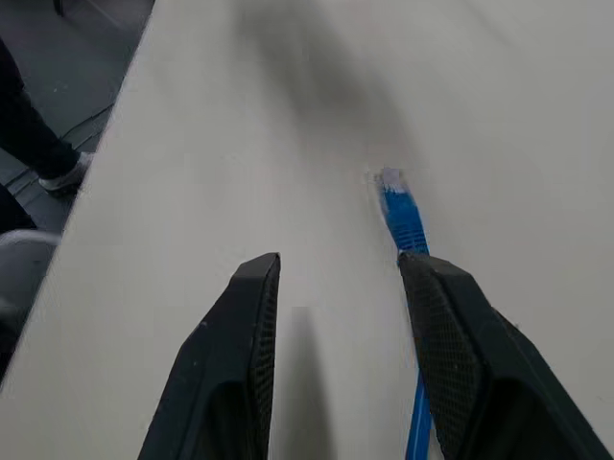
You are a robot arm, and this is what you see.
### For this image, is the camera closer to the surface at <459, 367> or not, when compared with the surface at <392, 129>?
yes

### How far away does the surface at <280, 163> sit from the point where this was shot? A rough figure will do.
about 0.18 m

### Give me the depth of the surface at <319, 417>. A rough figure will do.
about 0.11 m

